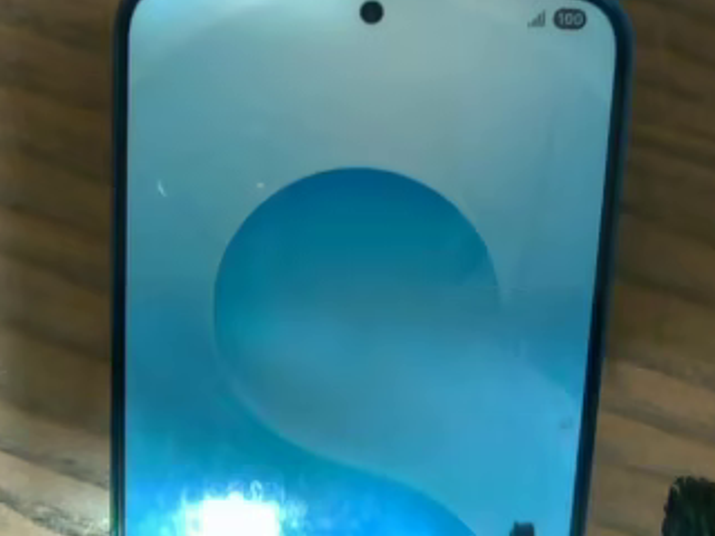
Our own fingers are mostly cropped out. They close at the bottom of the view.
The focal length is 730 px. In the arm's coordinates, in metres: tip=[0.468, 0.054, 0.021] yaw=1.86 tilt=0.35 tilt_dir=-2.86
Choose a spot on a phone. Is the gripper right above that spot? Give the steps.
Phone: pixel (372, 117)
Where the gripper would land: (313, 465)
Gap right in the image ≈ 0.007 m
Gap up in the image ≈ 0.053 m
Image right, in the arm's axes = (cos(yaw), sin(yaw)) = (cos(1.86), sin(1.86)) = (-0.285, 0.958)
Image up, in the arm's axes = (-sin(yaw), cos(yaw)) = (-0.958, -0.285)
Move = gap right · image right + gap up · image up = 0.007 · (-0.285, 0.958) + 0.053 · (-0.958, -0.285) = (-0.053, -0.008) m
Target = tip + move = (0.468, 0.054) + (-0.053, -0.008) = (0.415, 0.046) m
Distance to move = √((-0.053)² + (-0.008)²) = 0.054 m
Lined up (within 0.02 m)? 0.054 ≥ 0.02, so no
